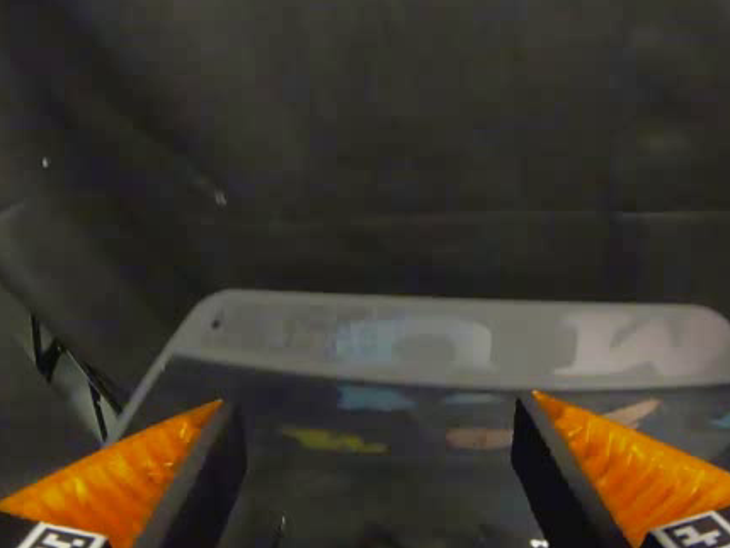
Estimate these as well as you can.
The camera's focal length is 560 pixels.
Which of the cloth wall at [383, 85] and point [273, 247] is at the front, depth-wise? the cloth wall at [383, 85]
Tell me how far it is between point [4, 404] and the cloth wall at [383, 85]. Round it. about 94 cm
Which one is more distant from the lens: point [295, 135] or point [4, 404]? point [4, 404]
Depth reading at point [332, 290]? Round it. about 73 cm
